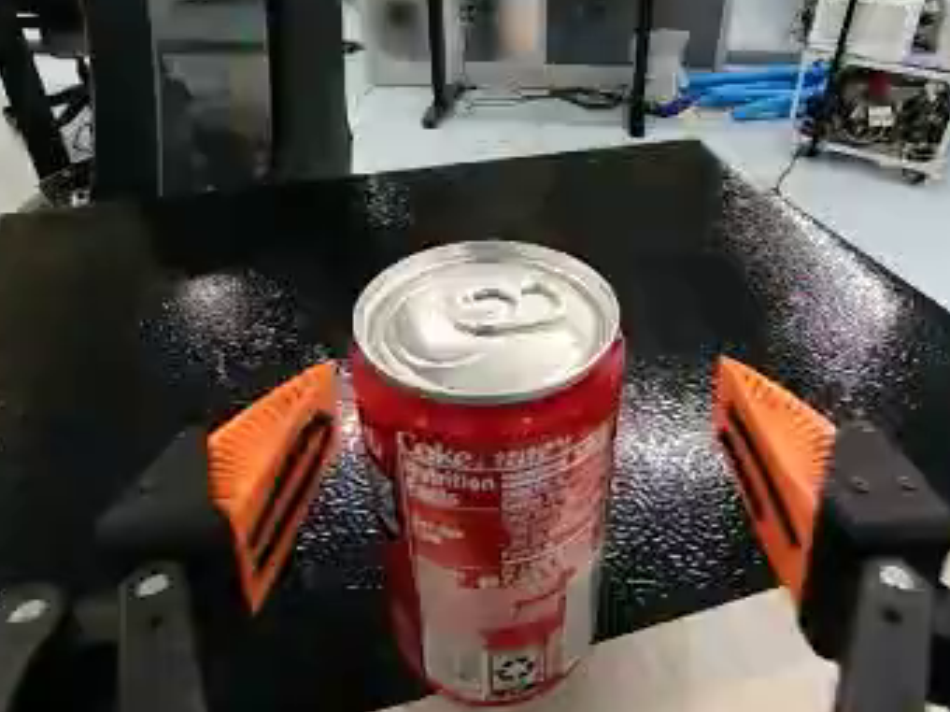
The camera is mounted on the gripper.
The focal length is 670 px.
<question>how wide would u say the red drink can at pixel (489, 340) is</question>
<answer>1.9 inches</answer>
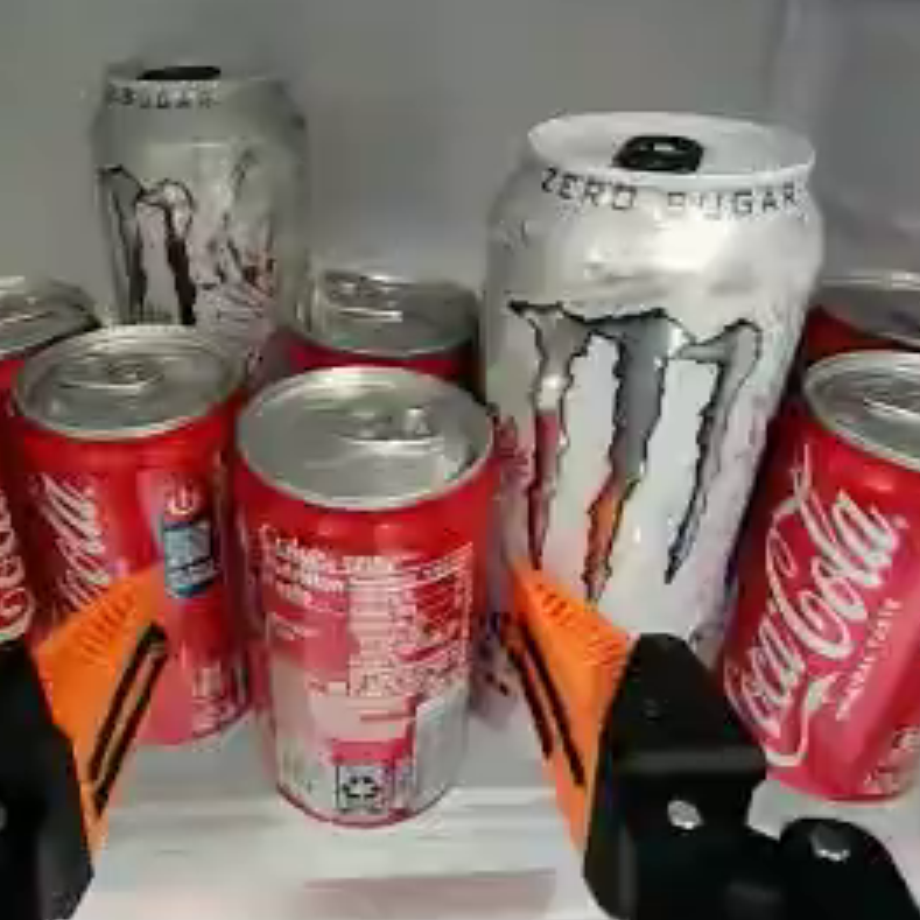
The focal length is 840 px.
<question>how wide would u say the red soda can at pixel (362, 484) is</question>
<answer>1.8 inches</answer>
